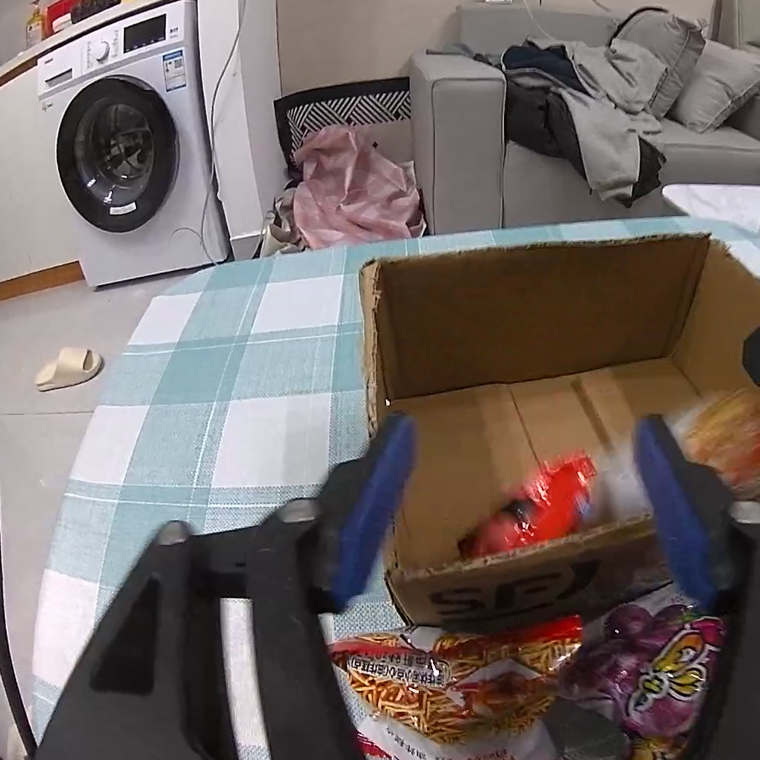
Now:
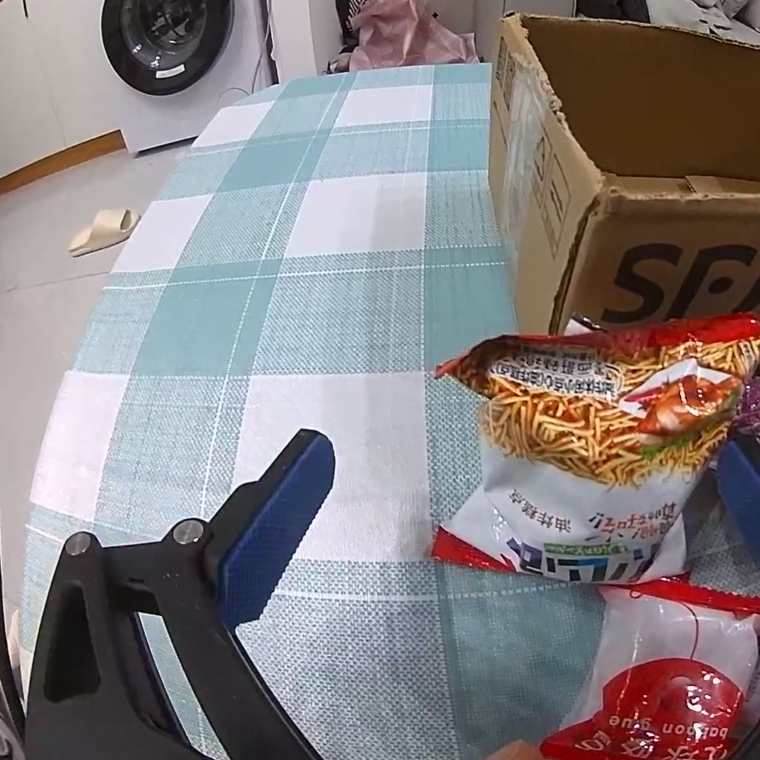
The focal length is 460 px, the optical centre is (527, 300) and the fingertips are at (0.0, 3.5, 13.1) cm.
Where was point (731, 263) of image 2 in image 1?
[538, 582]
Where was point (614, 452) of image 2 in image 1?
[438, 728]
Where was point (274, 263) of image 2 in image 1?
[204, 491]
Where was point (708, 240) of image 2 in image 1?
[506, 579]
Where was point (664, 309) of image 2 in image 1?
[490, 606]
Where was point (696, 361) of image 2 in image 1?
[514, 660]
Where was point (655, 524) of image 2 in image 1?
out of view
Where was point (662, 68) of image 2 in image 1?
[534, 285]
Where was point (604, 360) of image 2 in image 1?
[435, 657]
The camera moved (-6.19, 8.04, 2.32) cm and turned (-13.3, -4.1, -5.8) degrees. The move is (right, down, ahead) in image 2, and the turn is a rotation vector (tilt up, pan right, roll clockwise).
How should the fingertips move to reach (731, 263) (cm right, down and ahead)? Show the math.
In image 1: (538, 582)
Lens distortion: too large to triangulate
Estimated depth ≈ 14.9 cm
Right of the camera ≈ 7.1 cm
Down from the camera ≈ -1.3 cm
Offset = (right, down, depth) − fingertips = (7.1, -1.3, 14.9) − (0.0, 3.5, 13.1) = (7.1, -4.8, 1.8) cm
Is that point where the fingertips would close? no
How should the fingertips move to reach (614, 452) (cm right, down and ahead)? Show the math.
In image 1: (438, 728)
Lens distortion: too large to triangulate
Estimated depth ≈ 12.3 cm
Right of the camera ≈ 2.5 cm
Down from the camera ≈ 4.3 cm
Offset = (right, down, depth) − fingertips = (2.5, 4.3, 12.3) − (0.0, 3.5, 13.1) = (2.5, 0.8, -0.8) cm
Is that point where the fingertips would close? maybe
